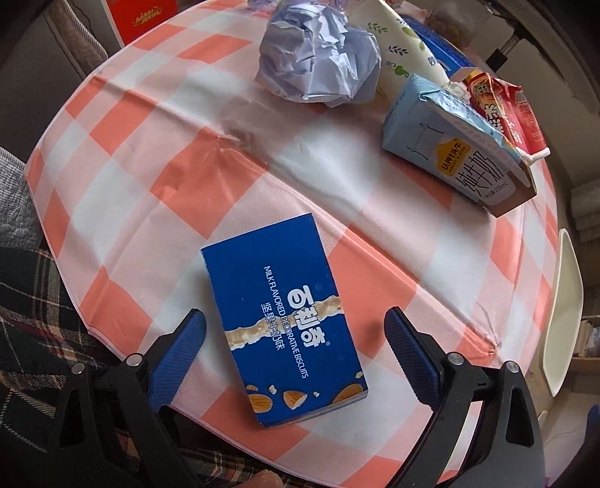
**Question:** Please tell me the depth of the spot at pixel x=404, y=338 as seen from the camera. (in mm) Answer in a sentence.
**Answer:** In camera coordinates, the spot at pixel x=404, y=338 has a depth of 88 mm.

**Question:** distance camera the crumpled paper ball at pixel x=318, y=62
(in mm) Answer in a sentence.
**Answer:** Measured from the camera, the crumpled paper ball at pixel x=318, y=62 is 94 mm away.

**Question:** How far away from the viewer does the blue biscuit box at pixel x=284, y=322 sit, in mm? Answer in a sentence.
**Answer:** The camera is separated from the blue biscuit box at pixel x=284, y=322 by 97 mm.

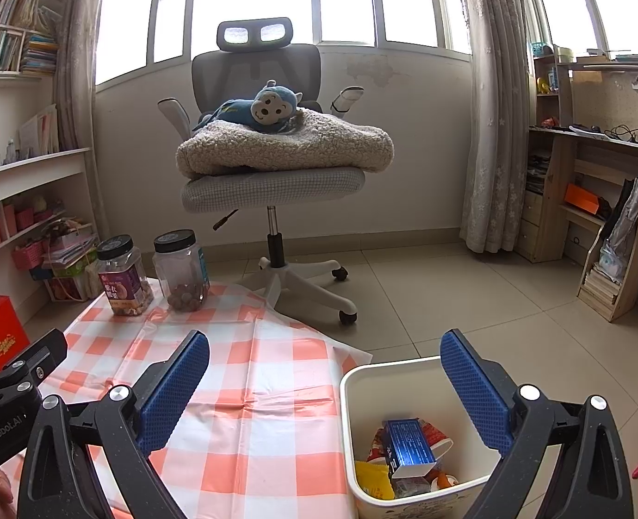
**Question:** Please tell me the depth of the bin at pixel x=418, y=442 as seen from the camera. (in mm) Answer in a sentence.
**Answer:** In camera coordinates, the bin at pixel x=418, y=442 has a depth of 358 mm.

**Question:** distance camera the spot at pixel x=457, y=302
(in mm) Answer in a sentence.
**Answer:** Measured from the camera, the spot at pixel x=457, y=302 is 992 mm away.

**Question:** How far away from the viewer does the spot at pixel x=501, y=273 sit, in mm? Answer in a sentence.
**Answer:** The camera is separated from the spot at pixel x=501, y=273 by 1158 mm.

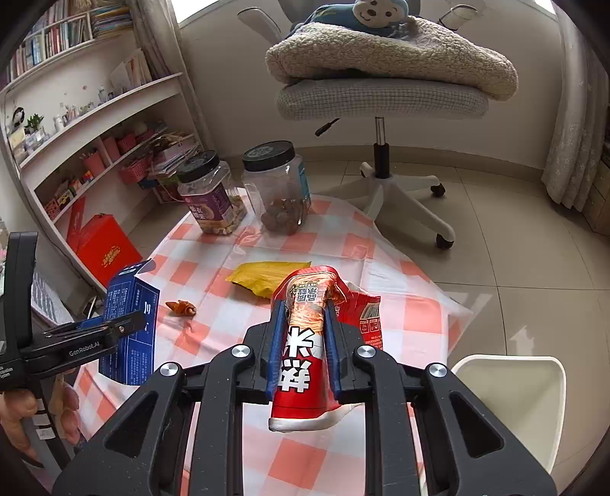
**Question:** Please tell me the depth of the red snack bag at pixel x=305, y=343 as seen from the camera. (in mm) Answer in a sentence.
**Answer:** In camera coordinates, the red snack bag at pixel x=305, y=343 has a depth of 94 mm.

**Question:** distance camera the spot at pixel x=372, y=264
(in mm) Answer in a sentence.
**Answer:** Measured from the camera, the spot at pixel x=372, y=264 is 356 mm away.

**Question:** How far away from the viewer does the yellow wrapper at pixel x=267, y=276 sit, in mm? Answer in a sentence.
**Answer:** The camera is separated from the yellow wrapper at pixel x=267, y=276 by 361 mm.

